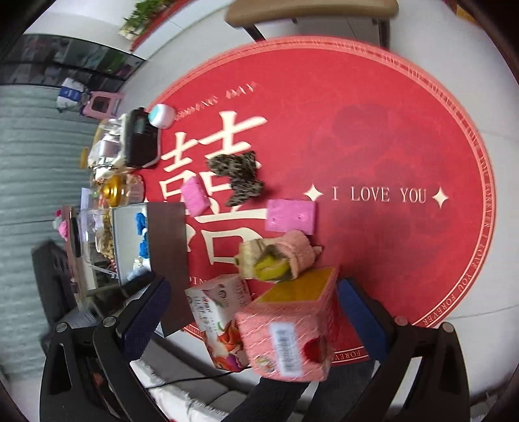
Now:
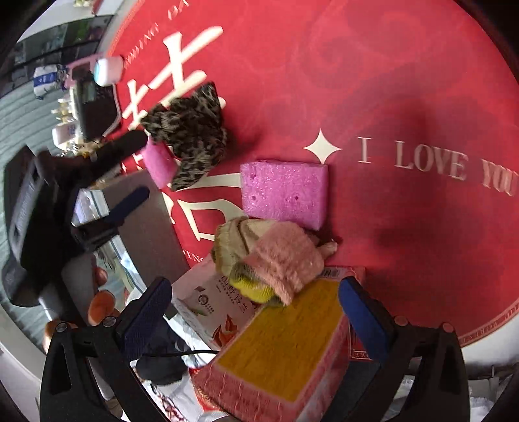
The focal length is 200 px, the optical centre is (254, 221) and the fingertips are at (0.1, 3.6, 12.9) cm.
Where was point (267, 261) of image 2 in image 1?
[285, 244]
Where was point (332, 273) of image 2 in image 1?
[319, 268]
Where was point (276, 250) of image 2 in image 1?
[290, 239]
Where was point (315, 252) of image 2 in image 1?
[310, 247]
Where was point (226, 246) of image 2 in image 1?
[248, 253]
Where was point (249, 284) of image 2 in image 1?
[272, 260]
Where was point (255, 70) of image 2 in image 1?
[281, 151]
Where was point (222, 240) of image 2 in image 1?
[246, 249]
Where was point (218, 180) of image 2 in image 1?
[244, 214]
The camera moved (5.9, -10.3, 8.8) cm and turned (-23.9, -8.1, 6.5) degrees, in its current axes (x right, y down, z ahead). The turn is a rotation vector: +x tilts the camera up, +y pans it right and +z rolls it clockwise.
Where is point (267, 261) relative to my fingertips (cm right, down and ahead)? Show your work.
Same point in image 1: (285, 244)
Lens distortion: small
Without the rotation = (285, 244) rotated by (23.9, 8.1, -6.5) degrees = (315, 152)
Disparity in y = 152 − 261 = -109 px
Pixels from centre = 152 − 221 = -69 px
Depth = (focal length × move down − pixels from centre × move ahead) ÷ disparity = (200 × (-10.3) − (-69) × 8.8) ÷ (-109) = (-2060 − (-607.2)) ÷ (-109) = -1452.8 ÷ (-109) = 13.3 cm
Right of the camera = (x − centre x) × depth ÷ focal length = (267 − 254) × 13.3 ÷ 200 = 0.9 cm
Down from the camera = (y − centre y) × depth ÷ focal length = (261 − 221) × 13.3 ÷ 200 = 2.7 cm
Offset = (right, down, depth) − fingertips = (0.9, 2.7, 13.3) − (0.1, 3.6, 12.9) = (0.8, -0.9, 0.4) cm
Between the fingers? maybe
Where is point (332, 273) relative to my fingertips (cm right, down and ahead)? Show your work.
Same point in image 1: (319, 268)
Lens distortion: small
Without the rotation = (319, 268) rotated by (23.9, 8.1, -6.5) degrees = (352, 174)
Disparity in y = 174 − 273 = -99 px
Pixels from centre = 174 − 221 = -47 px
Depth = (focal length × move down − pixels from centre × move ahead) ÷ disparity = (200 × (-10.3) − (-47) × 8.8) ÷ (-99) = (-2060 − (-413.6)) ÷ (-99) = -1646.4 ÷ (-99) = 16.6 cm
Right of the camera ≈ 7.1 cm
Down from the camera ≈ 4.7 cm
Offset = (right, down, depth) − fingertips = (7.1, 4.7, 16.6) − (0.1, 3.6, 12.9) = (7.0, 1.1, 3.7) cm
Between the fingers? no
